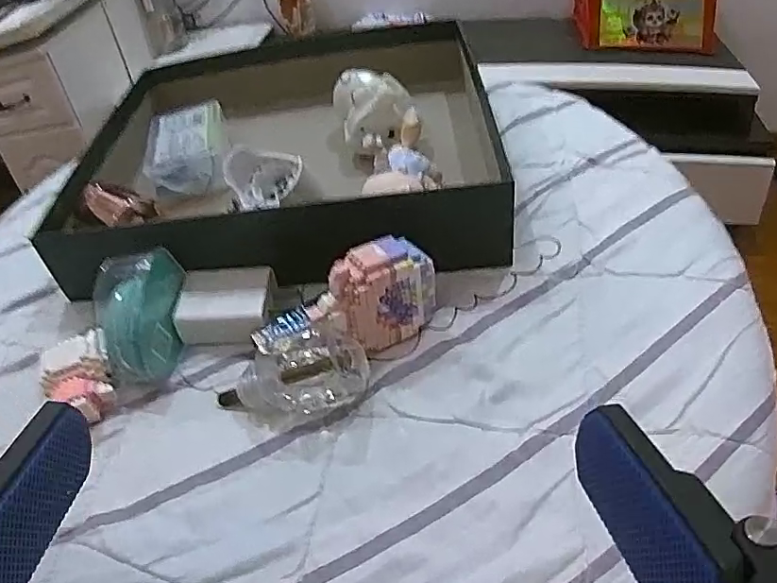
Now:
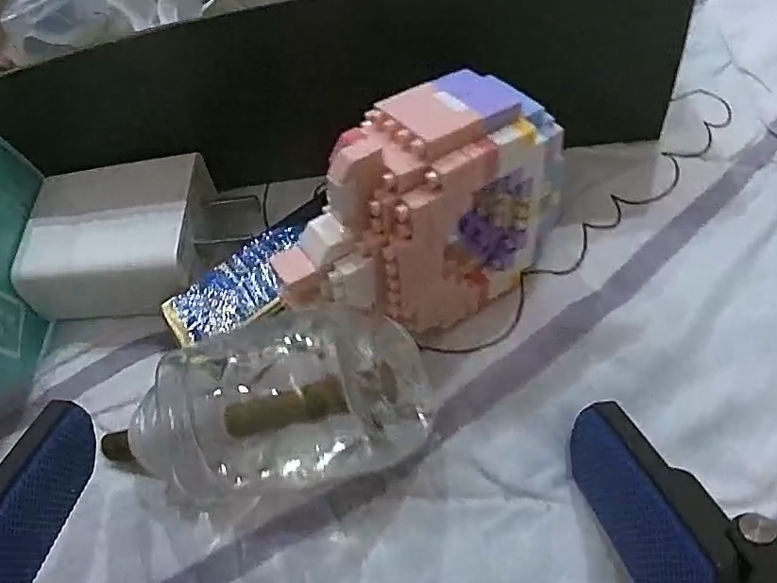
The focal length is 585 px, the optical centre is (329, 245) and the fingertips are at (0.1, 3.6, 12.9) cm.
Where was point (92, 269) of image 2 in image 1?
[217, 318]
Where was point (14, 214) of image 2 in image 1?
[171, 289]
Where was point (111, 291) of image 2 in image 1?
[226, 328]
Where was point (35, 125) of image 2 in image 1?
[181, 246]
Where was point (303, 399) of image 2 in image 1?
[316, 366]
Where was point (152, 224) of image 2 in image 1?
[248, 298]
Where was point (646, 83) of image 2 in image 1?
[493, 239]
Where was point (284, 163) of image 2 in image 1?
[313, 275]
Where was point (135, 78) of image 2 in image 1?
[239, 230]
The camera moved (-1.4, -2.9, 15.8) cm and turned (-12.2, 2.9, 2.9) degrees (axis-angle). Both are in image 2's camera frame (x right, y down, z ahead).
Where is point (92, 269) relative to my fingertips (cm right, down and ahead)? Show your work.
In image 1: (217, 318)
Lens distortion: too large to triangulate
Estimated depth ~ 13.2 cm
Right of the camera ~ -5.7 cm
Down from the camera ~ 0.6 cm
From the fingertips = (right, down, depth) - fingertips = (-5.7, 0.6, 13.2) - (0.1, 3.6, 12.9) = (-5.8, -3.0, 0.3) cm
Between the fingers? no
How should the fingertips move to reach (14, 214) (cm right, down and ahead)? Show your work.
In image 1: (171, 289)
Lens distortion: too large to triangulate
Estimated depth ~ 14.1 cm
Right of the camera ~ -8.5 cm
Down from the camera ~ -0.8 cm
From the fingertips = (right, down, depth) - fingertips = (-8.5, -0.8, 14.1) - (0.1, 3.6, 12.9) = (-8.6, -4.4, 1.2) cm
Between the fingers? no
